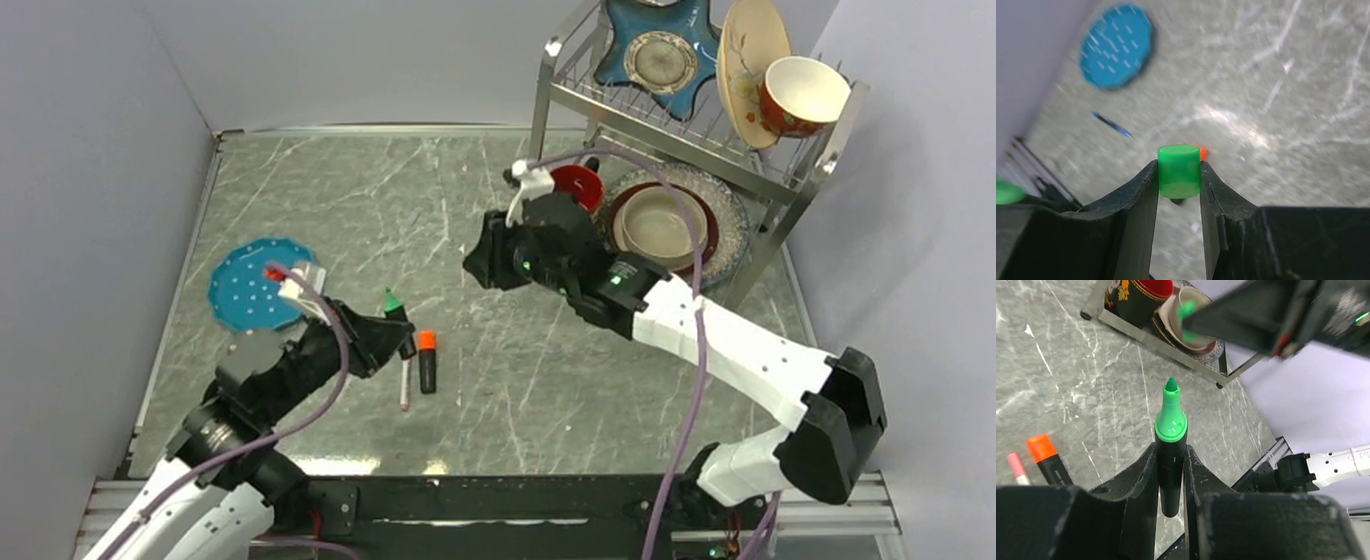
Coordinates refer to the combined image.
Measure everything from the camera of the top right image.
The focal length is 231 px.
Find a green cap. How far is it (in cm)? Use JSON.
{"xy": [1179, 171], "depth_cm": 13.4}
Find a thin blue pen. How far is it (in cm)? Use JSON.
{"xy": [1111, 124], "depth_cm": 48.4}
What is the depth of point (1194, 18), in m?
0.447
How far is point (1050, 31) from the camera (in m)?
0.554
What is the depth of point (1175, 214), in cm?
39.4
